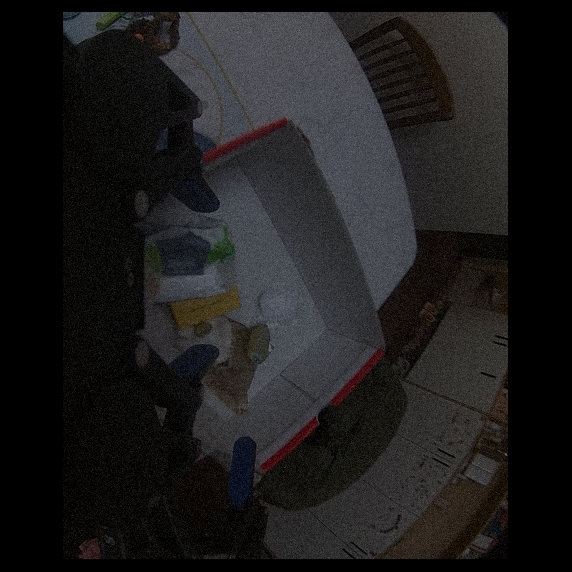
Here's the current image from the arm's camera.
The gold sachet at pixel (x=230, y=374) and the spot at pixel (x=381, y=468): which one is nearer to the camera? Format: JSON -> {"value": "gold sachet at pixel (x=230, y=374)"}
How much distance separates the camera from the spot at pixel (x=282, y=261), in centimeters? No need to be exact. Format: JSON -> {"value_cm": 32}
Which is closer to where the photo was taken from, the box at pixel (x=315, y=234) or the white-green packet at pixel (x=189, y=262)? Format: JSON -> {"value": "white-green packet"}
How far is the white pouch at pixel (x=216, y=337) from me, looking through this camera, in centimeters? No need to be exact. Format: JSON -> {"value_cm": 24}
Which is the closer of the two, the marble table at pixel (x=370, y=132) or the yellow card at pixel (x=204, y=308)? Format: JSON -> {"value": "yellow card"}
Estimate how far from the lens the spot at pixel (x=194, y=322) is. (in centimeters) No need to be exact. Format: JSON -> {"value_cm": 24}
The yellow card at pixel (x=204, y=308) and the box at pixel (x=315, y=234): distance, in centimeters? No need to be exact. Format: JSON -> {"value_cm": 13}
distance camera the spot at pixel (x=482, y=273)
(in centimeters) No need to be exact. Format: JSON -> {"value_cm": 213}
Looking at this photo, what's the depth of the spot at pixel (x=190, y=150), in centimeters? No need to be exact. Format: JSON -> {"value_cm": 9}
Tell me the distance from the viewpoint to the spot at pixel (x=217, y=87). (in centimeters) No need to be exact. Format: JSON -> {"value_cm": 24}
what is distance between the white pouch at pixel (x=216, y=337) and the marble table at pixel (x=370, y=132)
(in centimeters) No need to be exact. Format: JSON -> {"value_cm": 41}
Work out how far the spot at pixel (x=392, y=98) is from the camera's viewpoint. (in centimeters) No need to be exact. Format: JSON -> {"value_cm": 75}
